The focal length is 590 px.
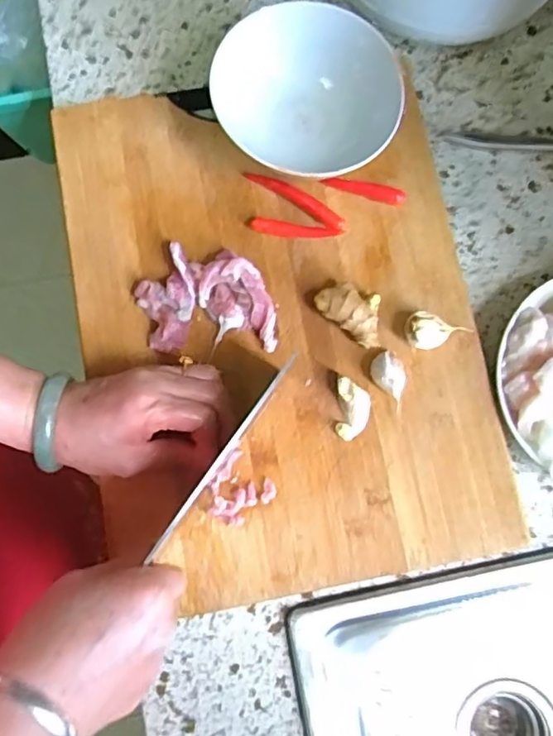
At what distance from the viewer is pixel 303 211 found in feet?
1.500

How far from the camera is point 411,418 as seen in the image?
16.86 inches

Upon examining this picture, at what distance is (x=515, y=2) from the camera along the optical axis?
1.459 feet

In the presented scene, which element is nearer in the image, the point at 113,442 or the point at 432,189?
the point at 113,442

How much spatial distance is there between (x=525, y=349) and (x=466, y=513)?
4.98 inches

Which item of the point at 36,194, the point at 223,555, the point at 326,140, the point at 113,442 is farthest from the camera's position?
the point at 36,194

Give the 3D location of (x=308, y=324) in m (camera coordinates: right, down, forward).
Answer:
(0.024, -0.033, 0.445)

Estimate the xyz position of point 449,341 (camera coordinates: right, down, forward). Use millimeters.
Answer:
(128, -20, 438)

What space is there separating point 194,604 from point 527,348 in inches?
11.77

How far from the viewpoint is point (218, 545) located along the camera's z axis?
0.411 metres

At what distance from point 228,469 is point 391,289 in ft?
0.593

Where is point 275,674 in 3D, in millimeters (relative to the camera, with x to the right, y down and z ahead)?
(-1, 218, 420)

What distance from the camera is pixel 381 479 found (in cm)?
42.1

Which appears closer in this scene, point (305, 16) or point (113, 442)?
point (113, 442)

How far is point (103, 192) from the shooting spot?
462mm

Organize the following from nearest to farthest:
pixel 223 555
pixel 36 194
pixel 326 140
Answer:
pixel 223 555 < pixel 326 140 < pixel 36 194

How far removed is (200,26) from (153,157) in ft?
0.540

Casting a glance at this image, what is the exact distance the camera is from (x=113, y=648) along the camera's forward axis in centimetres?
29.0

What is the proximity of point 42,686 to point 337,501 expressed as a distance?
0.218 m

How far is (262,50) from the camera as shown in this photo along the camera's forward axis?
1.436ft

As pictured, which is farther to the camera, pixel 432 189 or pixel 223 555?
pixel 432 189

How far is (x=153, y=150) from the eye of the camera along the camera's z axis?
466mm

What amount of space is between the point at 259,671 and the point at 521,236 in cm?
39.3
